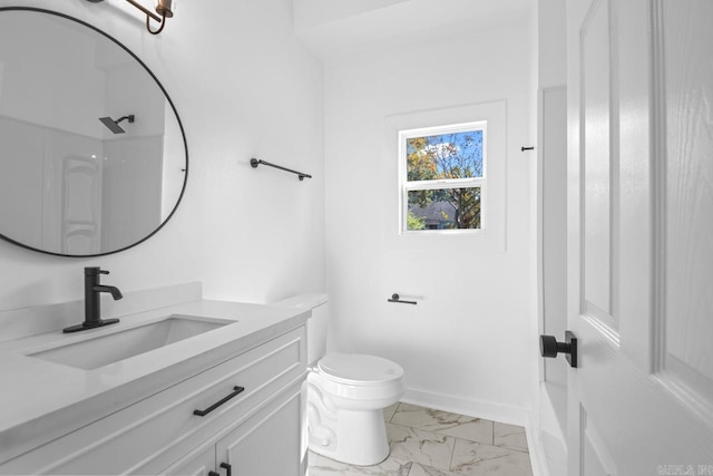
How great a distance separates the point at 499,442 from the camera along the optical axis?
194 centimetres

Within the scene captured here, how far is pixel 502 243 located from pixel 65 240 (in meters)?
2.13

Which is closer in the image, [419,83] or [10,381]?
[10,381]

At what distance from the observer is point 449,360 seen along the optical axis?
229 cm

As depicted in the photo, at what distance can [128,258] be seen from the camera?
1.24m

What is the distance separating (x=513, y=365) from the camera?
84.4 inches

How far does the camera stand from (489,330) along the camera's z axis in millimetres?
2191

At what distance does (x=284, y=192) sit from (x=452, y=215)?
1145mm

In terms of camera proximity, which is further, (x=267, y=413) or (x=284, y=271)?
(x=284, y=271)

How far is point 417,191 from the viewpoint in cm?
245

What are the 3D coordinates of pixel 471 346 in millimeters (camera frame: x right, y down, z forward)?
(763, 715, 2240)

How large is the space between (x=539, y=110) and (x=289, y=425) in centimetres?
166

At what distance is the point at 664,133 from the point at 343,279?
2272 millimetres

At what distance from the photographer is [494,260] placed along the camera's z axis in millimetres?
2176

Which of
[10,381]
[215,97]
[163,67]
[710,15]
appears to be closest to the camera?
[710,15]

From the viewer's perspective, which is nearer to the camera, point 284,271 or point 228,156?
point 228,156

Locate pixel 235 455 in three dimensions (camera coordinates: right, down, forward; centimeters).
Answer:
(-33, 60, 93)

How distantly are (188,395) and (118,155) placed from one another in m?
0.91

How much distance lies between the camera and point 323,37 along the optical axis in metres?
2.30

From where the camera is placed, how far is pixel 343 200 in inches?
101

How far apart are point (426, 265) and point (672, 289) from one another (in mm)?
1979

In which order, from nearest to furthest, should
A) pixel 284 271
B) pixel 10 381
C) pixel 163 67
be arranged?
pixel 10 381
pixel 163 67
pixel 284 271

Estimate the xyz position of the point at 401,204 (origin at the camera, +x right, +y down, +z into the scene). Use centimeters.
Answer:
(33, -24, 244)
